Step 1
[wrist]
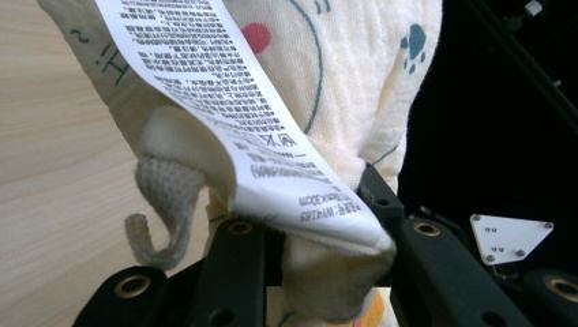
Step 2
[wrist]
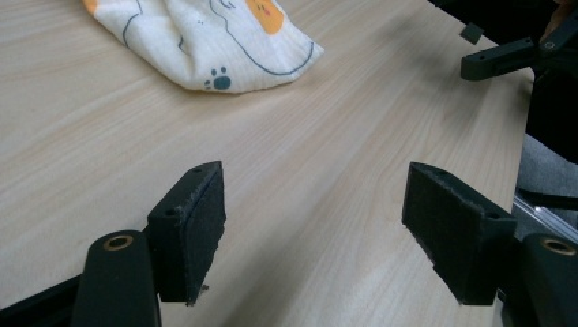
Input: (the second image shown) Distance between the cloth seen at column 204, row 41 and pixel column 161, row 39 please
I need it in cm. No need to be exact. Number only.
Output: 3
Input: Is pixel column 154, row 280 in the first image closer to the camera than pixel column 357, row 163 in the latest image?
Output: yes
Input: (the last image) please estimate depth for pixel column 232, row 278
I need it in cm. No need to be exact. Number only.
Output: 12
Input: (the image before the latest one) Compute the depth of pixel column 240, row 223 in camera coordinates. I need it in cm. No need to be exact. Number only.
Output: 8
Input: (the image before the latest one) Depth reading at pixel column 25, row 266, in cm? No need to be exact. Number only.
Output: 19
